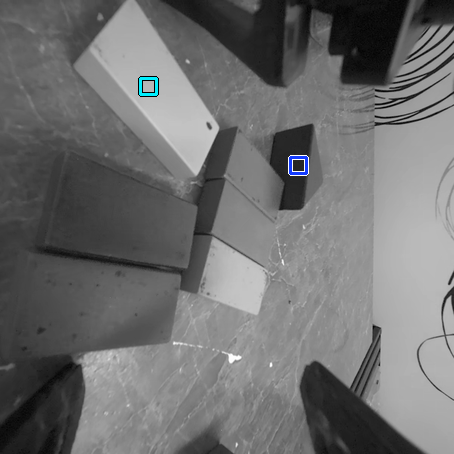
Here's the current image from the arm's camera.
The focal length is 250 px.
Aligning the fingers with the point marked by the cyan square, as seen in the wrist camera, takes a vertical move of 9.0 cm up.
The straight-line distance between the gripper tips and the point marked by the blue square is 14.4 cm.
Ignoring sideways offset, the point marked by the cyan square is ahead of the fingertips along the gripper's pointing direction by 4.8 cm.
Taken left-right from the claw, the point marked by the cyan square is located 1.6 cm to the left.
